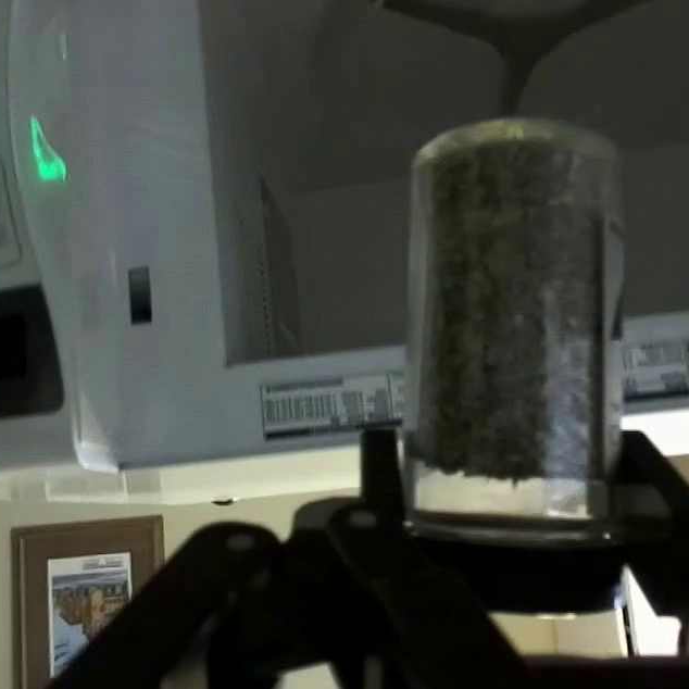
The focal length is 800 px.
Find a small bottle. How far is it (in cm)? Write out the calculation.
Location: (511, 427)
Opposite edges: (510, 543), (520, 120)
Size in the image = √((520 - 510)² + (543 - 120)²) = 423 px
True size ≈ 8.2 cm
Depth = focal length · true size / size in the image = 800 · 8.2 / 423 = 15.5 cm
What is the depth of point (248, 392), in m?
0.313
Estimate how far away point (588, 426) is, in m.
0.148
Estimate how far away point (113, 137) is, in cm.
33.3
